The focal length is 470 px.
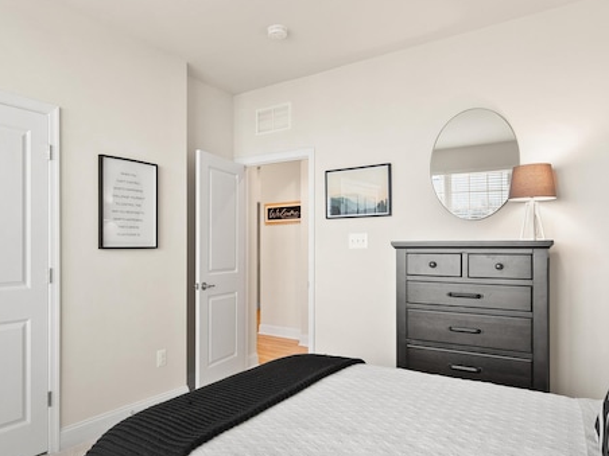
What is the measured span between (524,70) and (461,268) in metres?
1.36

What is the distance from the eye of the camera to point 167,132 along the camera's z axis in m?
3.48

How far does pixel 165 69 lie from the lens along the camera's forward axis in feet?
11.3

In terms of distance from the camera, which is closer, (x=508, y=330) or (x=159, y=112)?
(x=508, y=330)

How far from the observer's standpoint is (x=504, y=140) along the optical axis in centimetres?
319

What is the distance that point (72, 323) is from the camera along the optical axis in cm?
275

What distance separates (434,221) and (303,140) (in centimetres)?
129

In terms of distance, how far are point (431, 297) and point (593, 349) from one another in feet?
3.11

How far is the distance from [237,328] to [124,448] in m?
2.78

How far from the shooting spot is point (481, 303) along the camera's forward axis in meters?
2.78

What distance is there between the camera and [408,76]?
355 centimetres

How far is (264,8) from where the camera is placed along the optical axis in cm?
285

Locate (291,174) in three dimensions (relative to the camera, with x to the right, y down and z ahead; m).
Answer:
(-0.19, -0.73, 6.37)

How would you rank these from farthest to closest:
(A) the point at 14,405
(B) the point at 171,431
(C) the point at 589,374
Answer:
(C) the point at 589,374
(A) the point at 14,405
(B) the point at 171,431

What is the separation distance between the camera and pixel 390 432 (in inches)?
58.7

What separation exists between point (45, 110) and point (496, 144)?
2.82m

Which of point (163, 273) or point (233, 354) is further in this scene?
point (233, 354)

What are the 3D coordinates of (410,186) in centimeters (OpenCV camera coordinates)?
(75, -30, 353)

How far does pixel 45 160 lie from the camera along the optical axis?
2.60 meters

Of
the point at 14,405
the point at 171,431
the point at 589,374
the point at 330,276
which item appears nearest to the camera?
the point at 171,431

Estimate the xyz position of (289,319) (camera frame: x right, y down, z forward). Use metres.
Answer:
(-0.23, 1.23, 6.33)

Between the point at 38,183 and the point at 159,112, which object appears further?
the point at 159,112

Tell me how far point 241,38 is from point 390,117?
1240mm
